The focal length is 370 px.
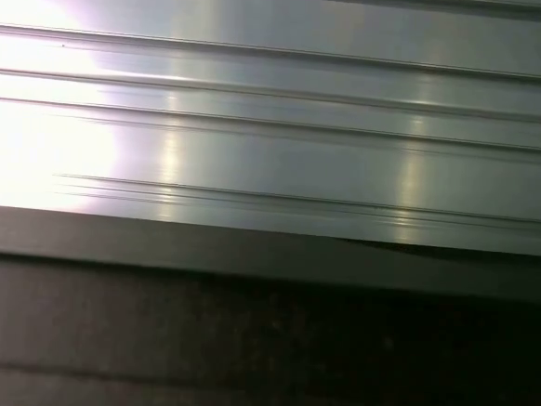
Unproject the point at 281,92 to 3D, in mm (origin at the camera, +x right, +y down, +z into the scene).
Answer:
(6, -66, 220)

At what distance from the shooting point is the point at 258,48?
212 mm

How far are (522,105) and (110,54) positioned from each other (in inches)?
9.66

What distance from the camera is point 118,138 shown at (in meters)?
0.229

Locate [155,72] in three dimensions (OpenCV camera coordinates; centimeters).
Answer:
(-6.8, -7.7, 21.6)

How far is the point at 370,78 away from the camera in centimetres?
21.7

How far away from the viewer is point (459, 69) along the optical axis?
0.702ft

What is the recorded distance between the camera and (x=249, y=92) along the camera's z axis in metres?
0.220

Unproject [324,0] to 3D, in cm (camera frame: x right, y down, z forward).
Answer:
(3.0, -11.3, 20.7)

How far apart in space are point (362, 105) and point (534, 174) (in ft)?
0.386

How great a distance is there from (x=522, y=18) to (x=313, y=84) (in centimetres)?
11.9

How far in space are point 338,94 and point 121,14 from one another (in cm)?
13.3

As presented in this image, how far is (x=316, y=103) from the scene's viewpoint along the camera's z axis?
0.725 ft

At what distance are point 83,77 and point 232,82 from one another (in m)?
0.091

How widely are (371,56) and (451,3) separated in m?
0.051

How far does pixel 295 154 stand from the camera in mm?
231

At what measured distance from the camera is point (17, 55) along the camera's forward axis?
0.214 m

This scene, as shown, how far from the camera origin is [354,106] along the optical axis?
0.221 metres

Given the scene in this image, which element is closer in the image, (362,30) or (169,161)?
(362,30)

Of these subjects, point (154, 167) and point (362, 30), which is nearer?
point (362, 30)
